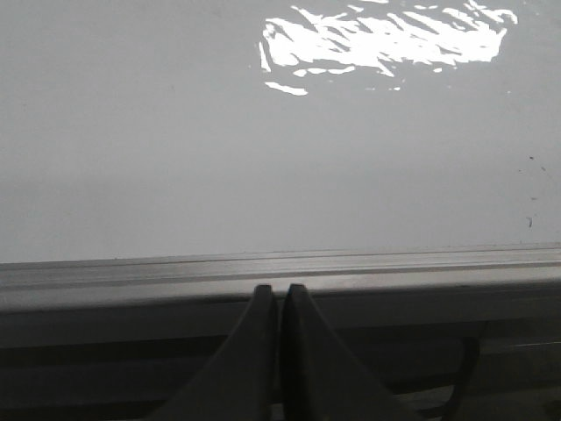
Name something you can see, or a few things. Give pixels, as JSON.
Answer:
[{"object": "rail", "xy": [280, 271]}]

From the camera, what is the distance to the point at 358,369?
0.076 meters

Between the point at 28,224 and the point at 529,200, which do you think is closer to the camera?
the point at 28,224

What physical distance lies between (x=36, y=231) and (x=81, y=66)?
75 millimetres

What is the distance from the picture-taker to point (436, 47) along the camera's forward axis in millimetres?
213

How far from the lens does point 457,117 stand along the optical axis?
8.23 inches

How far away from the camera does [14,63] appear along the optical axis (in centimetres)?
19.1

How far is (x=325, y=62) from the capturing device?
0.676 ft

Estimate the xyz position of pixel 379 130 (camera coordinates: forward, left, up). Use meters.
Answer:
(0.205, -0.047, 0.030)

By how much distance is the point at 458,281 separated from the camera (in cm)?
15.4

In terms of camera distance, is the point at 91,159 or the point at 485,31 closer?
the point at 91,159

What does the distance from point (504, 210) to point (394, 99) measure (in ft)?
0.242

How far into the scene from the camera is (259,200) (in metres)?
0.195

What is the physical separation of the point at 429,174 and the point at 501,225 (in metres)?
0.041

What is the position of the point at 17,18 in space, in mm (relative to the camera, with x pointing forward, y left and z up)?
(193, 117, 77)

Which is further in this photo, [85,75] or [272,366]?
[85,75]

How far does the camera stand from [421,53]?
0.212 m

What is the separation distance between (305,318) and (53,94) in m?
0.160
